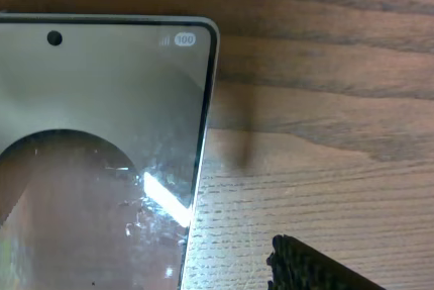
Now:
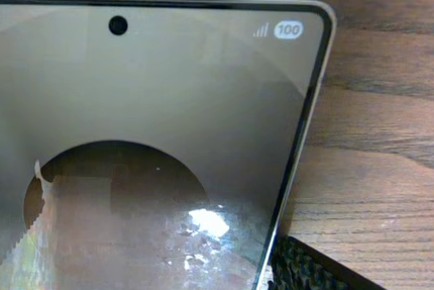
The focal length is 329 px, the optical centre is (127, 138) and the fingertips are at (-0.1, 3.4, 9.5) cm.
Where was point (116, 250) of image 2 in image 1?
[69, 224]
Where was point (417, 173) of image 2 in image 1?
[307, 148]
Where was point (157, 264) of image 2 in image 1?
[104, 233]
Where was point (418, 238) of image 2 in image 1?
[315, 202]
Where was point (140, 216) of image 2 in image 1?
[86, 193]
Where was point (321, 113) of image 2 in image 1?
[228, 103]
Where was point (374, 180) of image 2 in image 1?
[276, 156]
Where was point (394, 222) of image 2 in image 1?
[295, 189]
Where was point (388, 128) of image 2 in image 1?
[280, 114]
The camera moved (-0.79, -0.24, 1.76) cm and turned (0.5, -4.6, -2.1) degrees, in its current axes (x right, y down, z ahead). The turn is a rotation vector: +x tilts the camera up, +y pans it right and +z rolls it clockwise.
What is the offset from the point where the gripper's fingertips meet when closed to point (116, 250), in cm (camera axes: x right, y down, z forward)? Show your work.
Same point in image 1: (69, 224)
Lens distortion: small
Without the rotation = (69, 224) rotated by (-0.5, 4.6, 2.1) degrees = (93, 224)
Parallax in y = 224 - 250 = -26 px
Pixels from centre = 224 - 138 = 86 px
Depth = (focal length * move down - pixels from centre * move ahead) / parallax = (329 * (-0.24) - 86 * 1.76) / (-26) = (-78.96 - 151.36) / (-26) = -230.32 / (-26) = 8.9 cm
Right of the camera = (x - centre x) * depth / focal length = (116 - 127) * 8.9 / 329 = -0.3 cm
Down from the camera = (y - centre y) * depth / focal length = (250 - 138) * 8.9 / 329 = 3.0 cm
From the fingertips = (right, down, depth) - fingertips = (-0.3, 3.0, 8.9) - (-0.1, 3.4, 9.5) = (-0.2, -0.4, -0.6) cm
Would the fingertips close on that exact spot? yes
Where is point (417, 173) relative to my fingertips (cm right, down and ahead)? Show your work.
Same point in image 1: (307, 148)
Lens distortion: small
Without the rotation = (307, 148) rotated by (-0.5, 4.6, 2.1) degrees = (342, 159)
Parallax in x = 342 - 417 = -75 px
Pixels from centre = 342 - 127 = 215 px
Depth = (focal length * move right - pixels from centre * move ahead) / parallax = (329 * (-0.79) - 215 * 1.76) / (-75) = (-259.91 - 378.4) / (-75) = -638.31 / (-75) = 8.5 cm
Right of the camera = (x - centre x) * depth / focal length = (417 - 127) * 8.5 / 329 = 7.5 cm
Down from the camera = (y - centre y) * depth / focal length = (173 - 138) * 8.5 / 329 = 0.9 cm
From the fingertips = (right, down, depth) - fingertips = (7.5, 0.9, 8.5) - (-0.1, 3.4, 9.5) = (7.6, -2.5, -1.0) cm
Would the fingertips close on that exact spot? no
